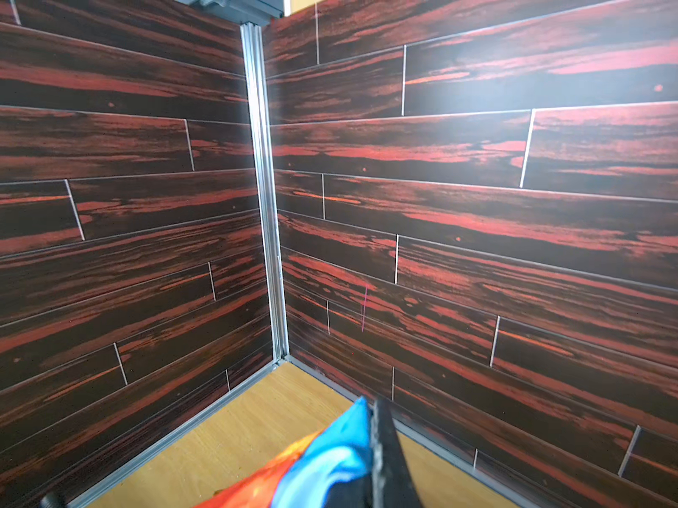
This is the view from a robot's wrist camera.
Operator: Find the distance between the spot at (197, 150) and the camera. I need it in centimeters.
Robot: 72.1
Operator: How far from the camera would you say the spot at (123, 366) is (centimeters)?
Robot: 70.6
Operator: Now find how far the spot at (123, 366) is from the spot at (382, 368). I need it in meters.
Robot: 0.620
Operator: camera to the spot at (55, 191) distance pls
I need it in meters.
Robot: 0.560
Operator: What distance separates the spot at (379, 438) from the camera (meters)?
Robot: 0.075
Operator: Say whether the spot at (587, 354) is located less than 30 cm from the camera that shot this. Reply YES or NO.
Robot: NO.
